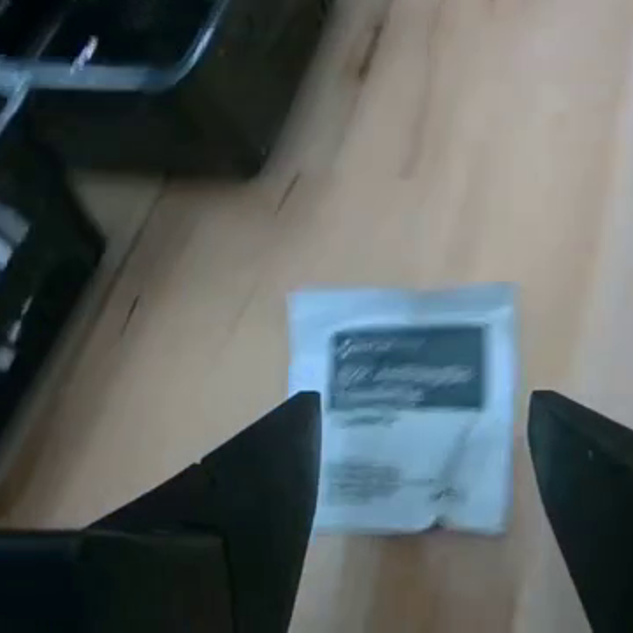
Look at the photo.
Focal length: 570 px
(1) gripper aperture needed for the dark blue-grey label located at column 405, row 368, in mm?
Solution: 20
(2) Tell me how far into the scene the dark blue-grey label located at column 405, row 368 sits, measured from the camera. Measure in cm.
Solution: 13.4
